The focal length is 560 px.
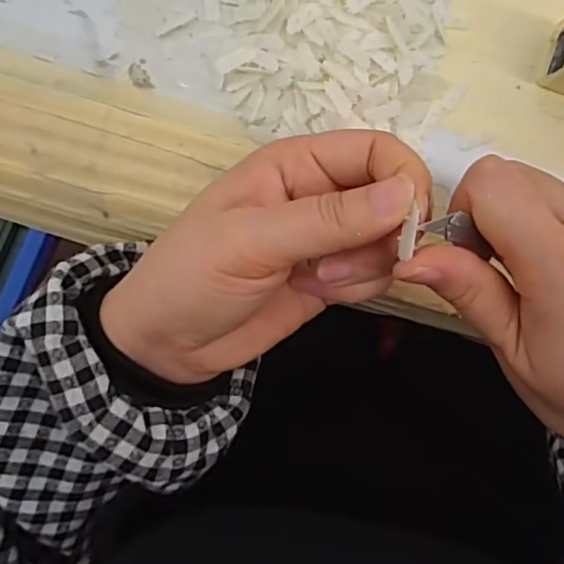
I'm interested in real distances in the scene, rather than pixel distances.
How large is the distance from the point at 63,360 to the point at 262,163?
9.3 centimetres

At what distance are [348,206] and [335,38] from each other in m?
0.107

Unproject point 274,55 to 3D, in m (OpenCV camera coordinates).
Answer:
(-0.003, -0.107, 0.251)

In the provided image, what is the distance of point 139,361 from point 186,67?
0.138 m

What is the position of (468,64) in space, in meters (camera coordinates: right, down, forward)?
(0.094, -0.109, 0.255)

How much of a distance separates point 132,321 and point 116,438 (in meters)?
0.039

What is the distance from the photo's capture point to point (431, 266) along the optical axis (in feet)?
0.560

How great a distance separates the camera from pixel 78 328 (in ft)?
0.706

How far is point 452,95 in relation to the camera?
25.6 centimetres

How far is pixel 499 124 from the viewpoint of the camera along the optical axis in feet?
0.840

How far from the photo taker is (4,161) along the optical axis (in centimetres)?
27.5

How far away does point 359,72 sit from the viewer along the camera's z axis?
247 millimetres

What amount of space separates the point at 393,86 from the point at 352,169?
0.256 feet

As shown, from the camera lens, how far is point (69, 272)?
22.3cm

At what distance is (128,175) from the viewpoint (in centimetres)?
27.0

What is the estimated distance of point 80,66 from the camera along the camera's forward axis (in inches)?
10.74

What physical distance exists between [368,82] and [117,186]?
127mm

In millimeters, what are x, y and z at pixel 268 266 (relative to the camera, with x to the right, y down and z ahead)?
(-3, -6, 183)
